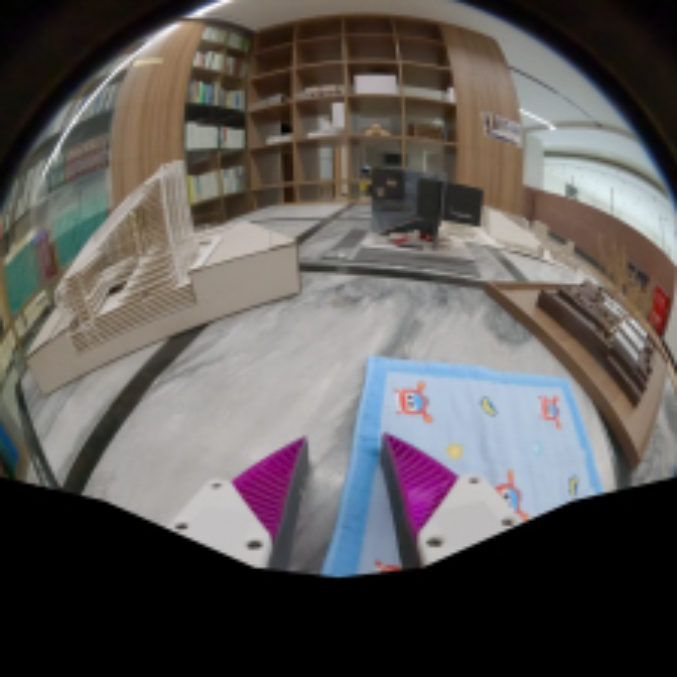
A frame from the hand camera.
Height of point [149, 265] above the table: 5 inches.
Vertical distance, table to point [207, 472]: 0 inches.
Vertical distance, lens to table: 7 inches.
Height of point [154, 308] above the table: 2 inches.
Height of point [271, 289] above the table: 1 inch.
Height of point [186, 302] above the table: 2 inches.
